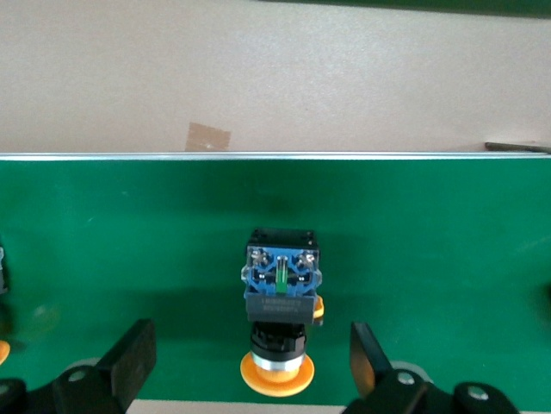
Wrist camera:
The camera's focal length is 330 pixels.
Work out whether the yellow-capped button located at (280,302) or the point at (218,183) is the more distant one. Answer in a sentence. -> Comparing the point at (218,183) and the yellow-capped button located at (280,302), the more distant object is the point at (218,183).
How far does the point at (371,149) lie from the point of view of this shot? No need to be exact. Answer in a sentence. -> The point at (371,149) is at a depth of 229 millimetres.
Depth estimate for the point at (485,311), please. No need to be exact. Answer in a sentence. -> The z-distance from the camera to the point at (485,311) is 177 millimetres.
